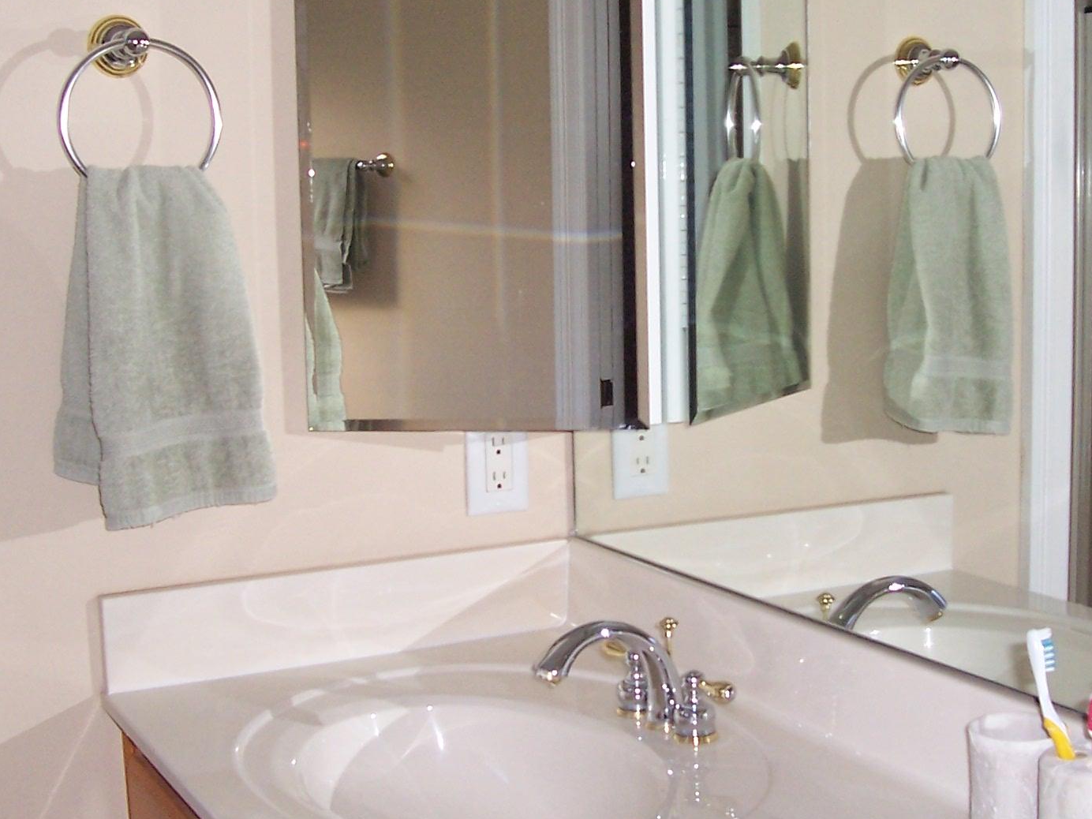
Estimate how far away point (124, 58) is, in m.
1.734
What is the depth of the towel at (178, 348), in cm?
177.9
